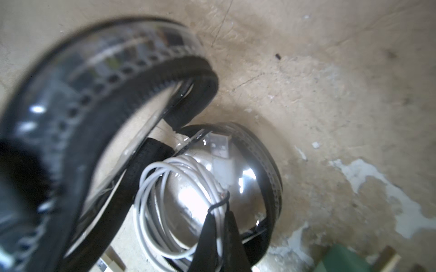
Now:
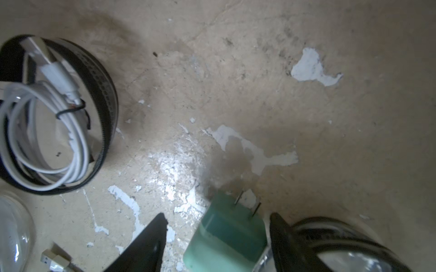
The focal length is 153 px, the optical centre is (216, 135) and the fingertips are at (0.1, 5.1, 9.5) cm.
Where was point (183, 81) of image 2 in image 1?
[311, 95]
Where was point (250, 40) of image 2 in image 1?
[427, 56]
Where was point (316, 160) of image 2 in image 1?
out of view
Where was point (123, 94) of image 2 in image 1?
[227, 98]
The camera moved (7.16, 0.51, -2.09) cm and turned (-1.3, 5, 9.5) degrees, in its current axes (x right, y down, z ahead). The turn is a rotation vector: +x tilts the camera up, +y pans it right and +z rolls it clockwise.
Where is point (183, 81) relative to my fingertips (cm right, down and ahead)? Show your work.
Same point in image 1: (311, 95)
Lens distortion: small
Corrected for the turn = (311, 95) rotated by (1.3, -5, -9.5) degrees = (286, 80)
Disparity in x = 286 − 183 = 103 px
Pixels from centre = 286 − 216 = 70 px
Depth = (focal length × move right − pixels from centre × move ahead) ÷ disparity = (153 × 7.16 − 70 × (-2.09)) ÷ 103 = (1095.48 − (-146.3)) ÷ 103 = 1241.78 ÷ 103 = 12.1 cm
Right of the camera ≈ -2.7 cm
Down from the camera ≈ -4.0 cm
Offset = (right, down, depth) − fingertips = (-2.7, -4.0, 12.1) − (0.1, 5.1, 9.5) = (-2.8, -9.1, 2.6) cm
Would the fingertips close on that exact spot? no
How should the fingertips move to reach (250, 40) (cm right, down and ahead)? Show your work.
Same point in image 1: (427, 56)
Lens distortion: small
Corrected for the turn = (427, 56) rotated by (1.3, -5, -9.5) degrees = (381, 30)
Disparity in x = 381 − 250 = 131 px
Pixels from centre = 381 − 216 = 165 px
Depth = (focal length × move right − pixels from centre × move ahead) ÷ disparity = (153 × 7.16 − 165 × (-2.09)) ÷ 131 = (1095.48 − (-344.85)) ÷ 131 = 1440.33 ÷ 131 = 11.0 cm
Right of the camera ≈ 2.4 cm
Down from the camera ≈ -6.4 cm
Offset = (right, down, depth) − fingertips = (2.4, -6.4, 11.0) − (0.1, 5.1, 9.5) = (2.3, -11.5, 1.5) cm
Would the fingertips close on that exact spot? no
